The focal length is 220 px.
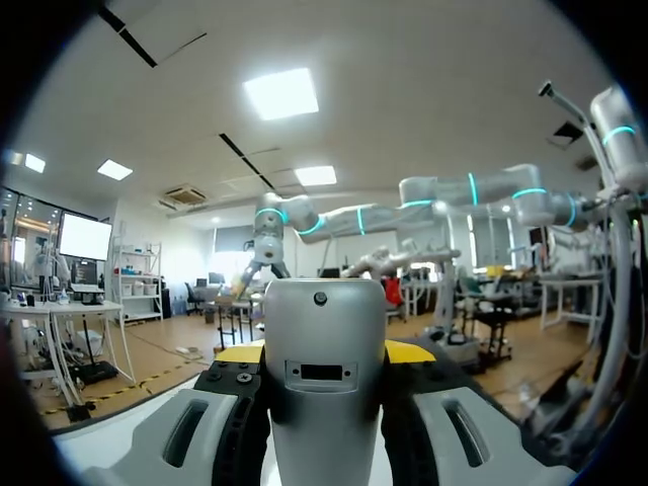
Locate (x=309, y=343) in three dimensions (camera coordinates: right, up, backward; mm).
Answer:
(-7, -34, -73)

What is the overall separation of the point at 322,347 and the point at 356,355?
0.043 ft

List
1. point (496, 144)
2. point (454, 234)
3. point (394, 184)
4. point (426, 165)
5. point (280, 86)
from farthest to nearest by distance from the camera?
point (454, 234) → point (394, 184) → point (426, 165) → point (496, 144) → point (280, 86)

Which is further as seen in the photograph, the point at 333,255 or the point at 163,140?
the point at 333,255

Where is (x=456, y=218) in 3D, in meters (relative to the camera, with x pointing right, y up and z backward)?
(3.129, 0.795, -4.586)

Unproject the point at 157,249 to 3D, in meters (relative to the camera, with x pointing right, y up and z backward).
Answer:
(-4.063, 0.020, -3.890)

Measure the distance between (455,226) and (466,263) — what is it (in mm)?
955

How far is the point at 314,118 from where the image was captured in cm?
199.8

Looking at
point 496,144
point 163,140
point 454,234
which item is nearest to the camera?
point 163,140

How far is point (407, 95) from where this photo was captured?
158.1 centimetres

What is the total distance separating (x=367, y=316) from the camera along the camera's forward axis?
0.076 metres

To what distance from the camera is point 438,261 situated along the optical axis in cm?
189.8

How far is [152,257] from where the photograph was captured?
12.324 feet

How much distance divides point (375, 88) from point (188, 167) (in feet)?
9.030

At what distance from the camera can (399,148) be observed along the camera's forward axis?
100.85 inches

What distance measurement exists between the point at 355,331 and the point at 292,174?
351.9 centimetres

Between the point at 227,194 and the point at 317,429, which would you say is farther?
the point at 227,194

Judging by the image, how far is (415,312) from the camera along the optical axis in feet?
14.513

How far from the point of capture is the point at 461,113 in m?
1.677

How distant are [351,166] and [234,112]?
1.923m

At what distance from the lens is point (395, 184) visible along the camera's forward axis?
3.742 metres

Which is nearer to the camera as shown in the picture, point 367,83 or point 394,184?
point 367,83

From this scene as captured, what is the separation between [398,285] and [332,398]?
13.935 feet
